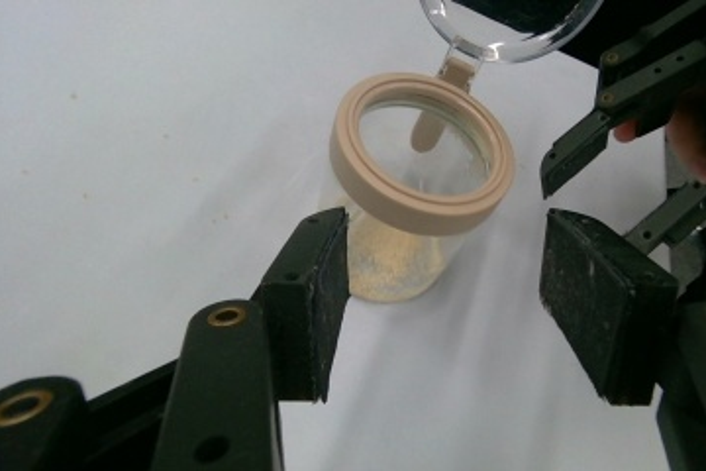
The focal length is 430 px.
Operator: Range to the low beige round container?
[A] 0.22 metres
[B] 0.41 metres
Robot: A
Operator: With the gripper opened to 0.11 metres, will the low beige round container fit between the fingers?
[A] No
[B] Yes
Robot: B
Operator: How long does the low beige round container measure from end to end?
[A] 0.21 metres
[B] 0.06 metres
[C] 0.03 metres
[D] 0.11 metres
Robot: D
